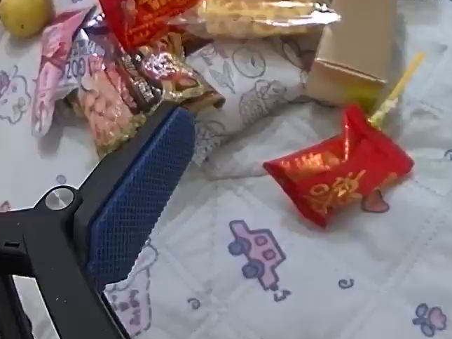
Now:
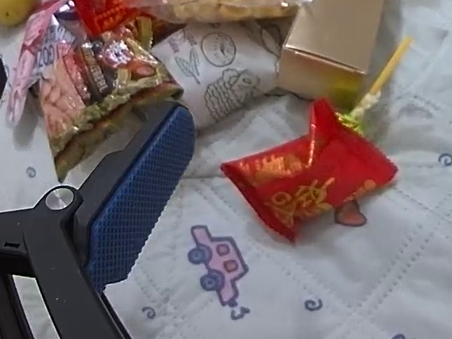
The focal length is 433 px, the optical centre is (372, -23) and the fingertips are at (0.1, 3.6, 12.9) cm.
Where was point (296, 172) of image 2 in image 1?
[334, 166]
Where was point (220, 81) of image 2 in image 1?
[253, 91]
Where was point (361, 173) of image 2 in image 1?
[386, 167]
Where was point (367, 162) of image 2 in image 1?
[390, 157]
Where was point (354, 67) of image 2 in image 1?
[376, 77]
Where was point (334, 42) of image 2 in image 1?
[353, 55]
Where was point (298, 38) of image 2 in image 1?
[326, 52]
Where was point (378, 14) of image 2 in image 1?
[389, 31]
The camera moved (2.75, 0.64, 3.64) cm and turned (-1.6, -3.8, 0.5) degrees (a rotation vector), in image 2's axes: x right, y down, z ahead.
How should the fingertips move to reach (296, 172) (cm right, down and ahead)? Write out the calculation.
Match in image 1: (334, 166)
Lens distortion: significant, but it mostly cancels in the depth
Without the rotation = (334, 166) rotated by (1.6, 3.8, -0.5) degrees = (365, 151)
Disparity in x = 365 - 296 = 69 px
Pixels from centre = 365 - 372 = -7 px
Depth = (focal length · move right - pixels from centre · move ahead) / disparity = (433 · 2.75 - (-7) · 3.64) / 69 = (1190.75 - (-25.48)) / 69 = 1216.23 / 69 = 17.6 cm
Right of the camera ≈ -3.4 cm
Down from the camera ≈ 8.7 cm
From the fingertips = (right, down, depth) - fingertips = (-3.4, 8.7, 17.6) - (0.1, 3.6, 12.9) = (-3.5, 5.1, 4.7) cm
Is that point where the fingertips would close? no
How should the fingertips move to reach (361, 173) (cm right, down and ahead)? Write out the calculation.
Match in image 1: (386, 167)
Lens distortion: significant, but it mostly cancels in the depth
Without the rotation = (386, 167) rotated by (1.6, 3.8, -0.5) degrees = (416, 153)
Disparity in x = 416 - 361 = 55 px
Pixels from centre = 416 - 372 = 44 px
Depth = (focal length · move right - pixels from centre · move ahead) / disparity = (433 · 2.75 - 44 · 3.64) / 55 = (1190.75 - 160.16) / 55 = 1030.59 / 55 = 18.7 cm
Right of the camera ≈ -0.5 cm
Down from the camera ≈ 9.1 cm
From the fingertips = (right, down, depth) - fingertips = (-0.5, 9.1, 18.7) - (0.1, 3.6, 12.9) = (-0.6, 5.5, 5.8) cm
Is that point where the fingertips would close? no
